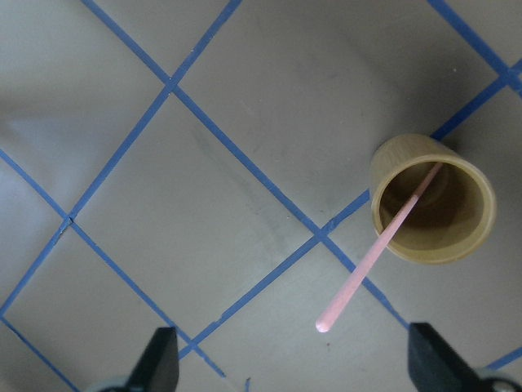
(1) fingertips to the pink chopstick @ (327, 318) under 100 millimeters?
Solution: yes
